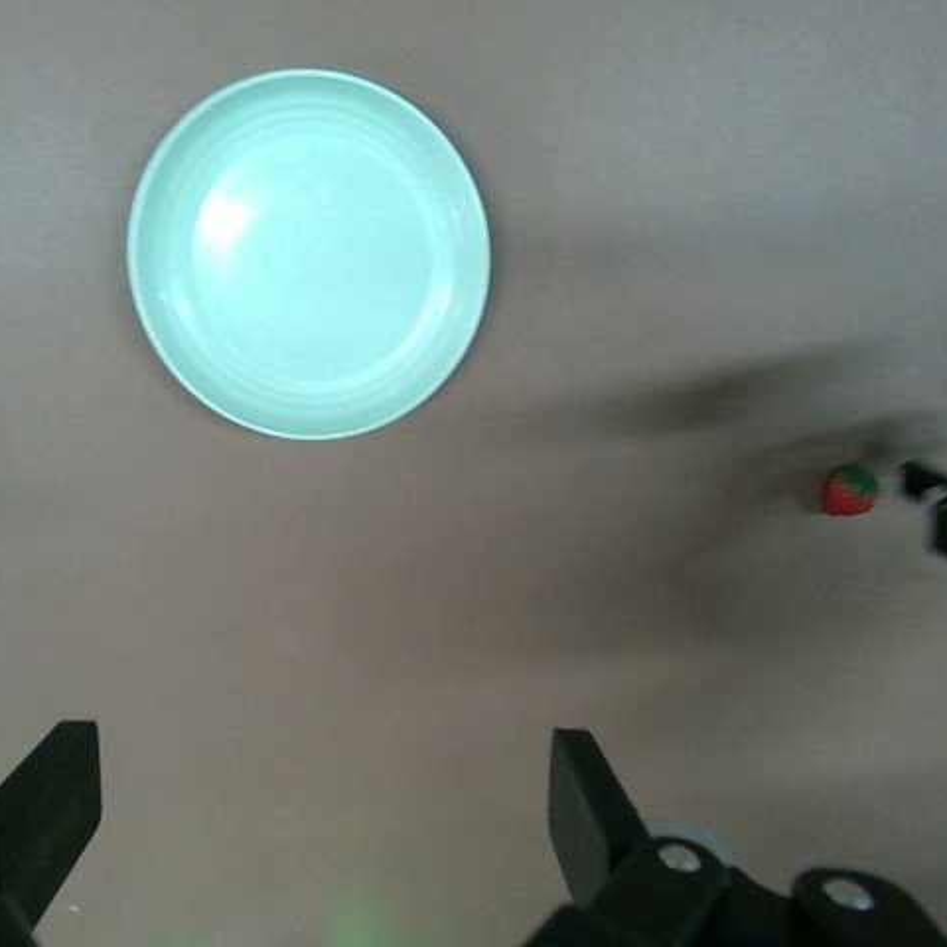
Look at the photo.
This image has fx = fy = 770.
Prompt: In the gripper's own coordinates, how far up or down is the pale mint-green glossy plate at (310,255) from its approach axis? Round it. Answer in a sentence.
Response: The gripper's vertical error to the pale mint-green glossy plate at (310,255), expressed in its own frame, is 17 centimeters up.

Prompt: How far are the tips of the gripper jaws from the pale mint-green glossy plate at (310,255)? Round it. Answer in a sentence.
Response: The pale mint-green glossy plate at (310,255) lies roughly 34 centimeters from the fingertips.

